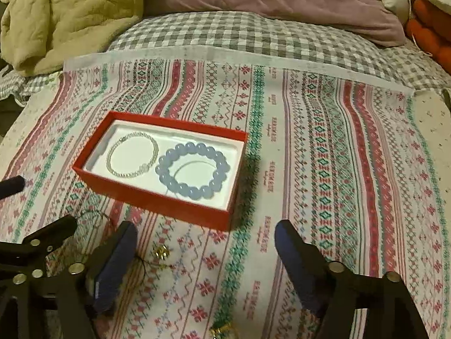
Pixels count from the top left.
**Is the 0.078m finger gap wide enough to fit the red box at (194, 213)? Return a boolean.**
False

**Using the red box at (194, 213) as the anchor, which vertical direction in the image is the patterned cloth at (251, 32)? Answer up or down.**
up

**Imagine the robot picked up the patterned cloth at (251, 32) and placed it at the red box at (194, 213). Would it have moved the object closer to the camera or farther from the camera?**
closer

